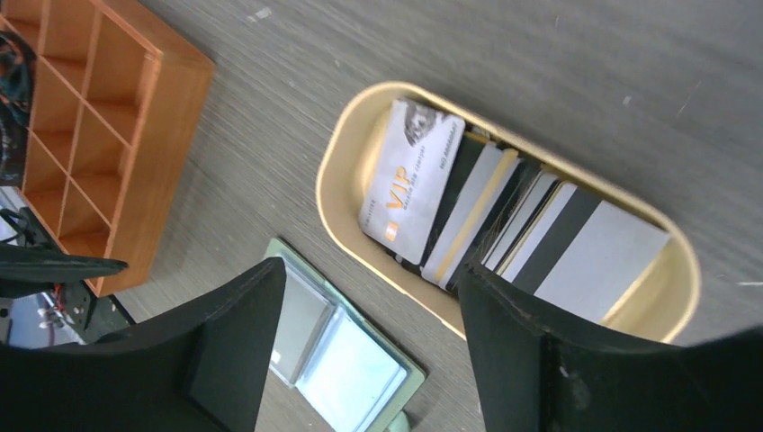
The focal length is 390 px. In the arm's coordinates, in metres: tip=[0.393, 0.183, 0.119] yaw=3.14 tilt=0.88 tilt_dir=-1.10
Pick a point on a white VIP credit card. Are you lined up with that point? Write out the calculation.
White VIP credit card: pixel (425, 130)
Where the gripper would land if it went straight down: (442, 237)
Gap right in the image ~ -0.011 m
Gap up in the image ~ 0.061 m
Image right, in the arm's axes = (cos(yaw), sin(yaw)) = (cos(3.14), sin(3.14)) = (-1.000, 0.002)
Image up, in the arm's axes = (-sin(yaw), cos(yaw)) = (-0.002, -1.000)
Move = gap right * image right + gap up * image up = -0.011 * (-1.000, 0.002) + 0.061 * (-0.002, -1.000) = (0.011, -0.061) m
Target = tip + move = (0.393, 0.183) + (0.011, -0.061) = (0.404, 0.122) m
Length of the move = sqrt(0.011**2 + (-0.061)**2) = 0.062 m
Lined up (within 0.02 m)? 0.062 >= 0.02, so no
